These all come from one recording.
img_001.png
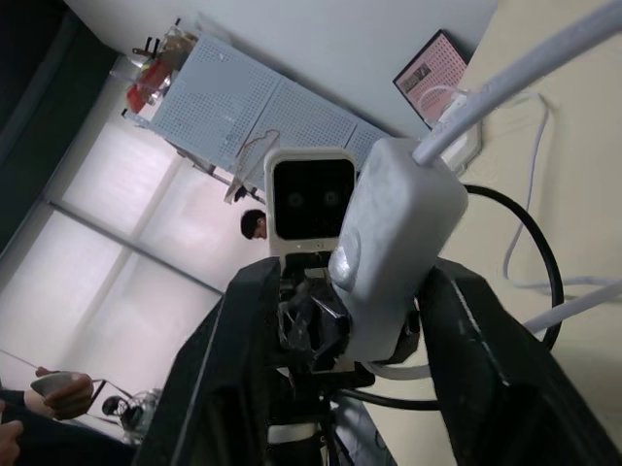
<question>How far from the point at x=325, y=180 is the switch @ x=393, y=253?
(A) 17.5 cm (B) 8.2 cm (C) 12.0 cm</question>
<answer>(C) 12.0 cm</answer>
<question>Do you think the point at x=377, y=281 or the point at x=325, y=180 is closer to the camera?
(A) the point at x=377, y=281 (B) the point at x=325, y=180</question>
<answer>(A) the point at x=377, y=281</answer>
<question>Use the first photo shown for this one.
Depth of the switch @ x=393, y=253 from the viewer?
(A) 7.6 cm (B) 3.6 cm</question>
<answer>(A) 7.6 cm</answer>
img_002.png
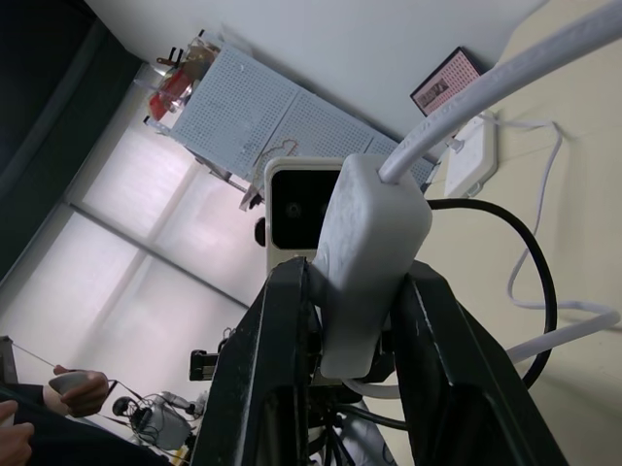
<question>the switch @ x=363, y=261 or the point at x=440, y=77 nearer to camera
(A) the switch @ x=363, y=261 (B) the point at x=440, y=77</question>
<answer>(A) the switch @ x=363, y=261</answer>
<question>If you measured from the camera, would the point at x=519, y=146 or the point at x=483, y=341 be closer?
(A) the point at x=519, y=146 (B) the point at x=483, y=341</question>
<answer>(B) the point at x=483, y=341</answer>
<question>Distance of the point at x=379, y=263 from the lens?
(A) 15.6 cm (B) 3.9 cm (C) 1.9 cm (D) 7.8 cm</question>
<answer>(D) 7.8 cm</answer>
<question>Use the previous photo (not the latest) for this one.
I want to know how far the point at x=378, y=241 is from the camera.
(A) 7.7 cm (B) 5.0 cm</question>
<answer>(A) 7.7 cm</answer>
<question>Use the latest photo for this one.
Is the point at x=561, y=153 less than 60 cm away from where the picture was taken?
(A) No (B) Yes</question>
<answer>(B) Yes</answer>
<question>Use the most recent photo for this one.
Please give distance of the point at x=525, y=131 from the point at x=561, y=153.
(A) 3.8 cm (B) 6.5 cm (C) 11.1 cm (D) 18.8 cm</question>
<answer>(C) 11.1 cm</answer>
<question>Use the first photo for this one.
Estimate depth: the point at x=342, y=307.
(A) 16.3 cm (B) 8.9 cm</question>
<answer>(B) 8.9 cm</answer>
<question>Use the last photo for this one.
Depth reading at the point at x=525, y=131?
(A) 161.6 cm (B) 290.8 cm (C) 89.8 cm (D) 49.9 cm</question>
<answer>(D) 49.9 cm</answer>
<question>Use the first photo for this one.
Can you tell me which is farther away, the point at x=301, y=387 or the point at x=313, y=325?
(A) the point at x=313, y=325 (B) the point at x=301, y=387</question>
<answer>(B) the point at x=301, y=387</answer>
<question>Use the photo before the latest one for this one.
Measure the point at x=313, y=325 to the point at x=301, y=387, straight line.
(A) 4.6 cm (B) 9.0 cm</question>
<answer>(B) 9.0 cm</answer>
